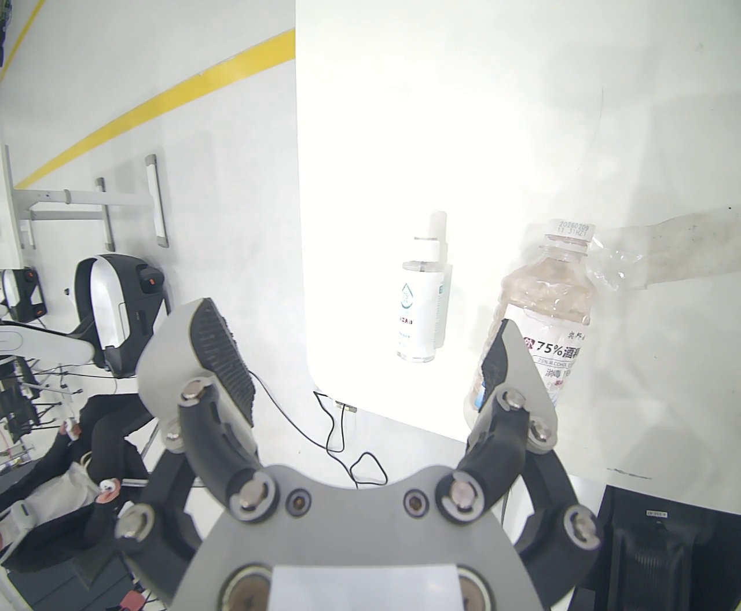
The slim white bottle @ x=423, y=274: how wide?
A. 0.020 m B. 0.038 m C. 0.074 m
B
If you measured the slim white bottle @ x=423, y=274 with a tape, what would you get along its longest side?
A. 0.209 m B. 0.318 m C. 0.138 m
C
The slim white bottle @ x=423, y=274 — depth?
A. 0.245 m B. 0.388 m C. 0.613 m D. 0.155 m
A
